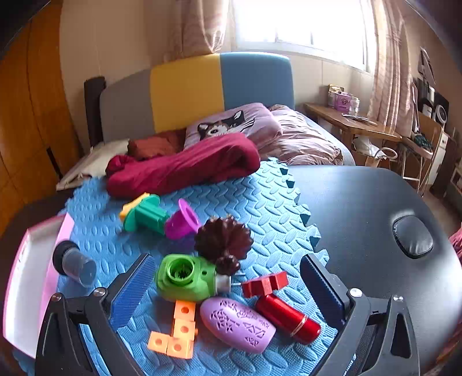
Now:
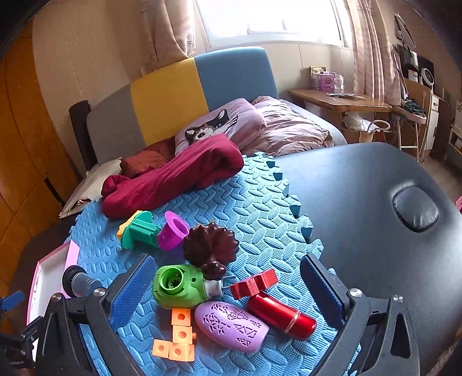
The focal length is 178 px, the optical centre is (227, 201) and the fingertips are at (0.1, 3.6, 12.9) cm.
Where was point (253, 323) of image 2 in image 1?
[261, 323]
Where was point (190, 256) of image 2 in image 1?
[204, 248]
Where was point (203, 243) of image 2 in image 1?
[219, 236]
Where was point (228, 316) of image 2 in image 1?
[238, 314]
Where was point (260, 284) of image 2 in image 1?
[273, 284]
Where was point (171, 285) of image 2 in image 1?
[177, 276]
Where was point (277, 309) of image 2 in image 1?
[286, 310]
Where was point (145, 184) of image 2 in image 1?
[155, 168]
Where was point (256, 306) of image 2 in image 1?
[266, 306]
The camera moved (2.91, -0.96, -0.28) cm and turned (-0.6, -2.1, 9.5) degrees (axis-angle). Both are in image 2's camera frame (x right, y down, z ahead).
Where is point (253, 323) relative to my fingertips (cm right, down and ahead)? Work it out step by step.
In image 1: (261, 323)
Lens distortion: too large to triangulate
Depth by eye ≈ 13.0 cm
Right of the camera ≈ 2.3 cm
Down from the camera ≈ 10.8 cm
From the fingertips = (right, down, depth) − fingertips = (2.3, 10.8, 13.0) − (0.1, 3.6, 12.9) = (2.2, 7.2, 0.1) cm
Between the fingers? no
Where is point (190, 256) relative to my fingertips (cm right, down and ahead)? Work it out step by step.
In image 1: (204, 248)
Lens distortion: small
With the camera's turn undone = (204, 248) rotated by (0.6, 2.1, -9.5) degrees = (218, 248)
Shift in x = 218 − 190 = 28 px
Pixels from centre = 218 − 227 = -9 px
Depth = (focal length × move right − pixels from centre × move ahead) ÷ shift = (178 × 2.91 − (-9) × (-0.28)) ÷ 28 = (517.98 − 2.52) ÷ 28 = 515.46 ÷ 28 = 18.4 cm
Right of the camera ≈ -4.0 cm
Down from the camera ≈ 6.0 cm
From the fingertips = (right, down, depth) − fingertips = (-4.0, 6.0, 18.4) − (0.1, 3.6, 12.9) = (-4.1, 2.4, 5.5) cm
Between the fingers? no
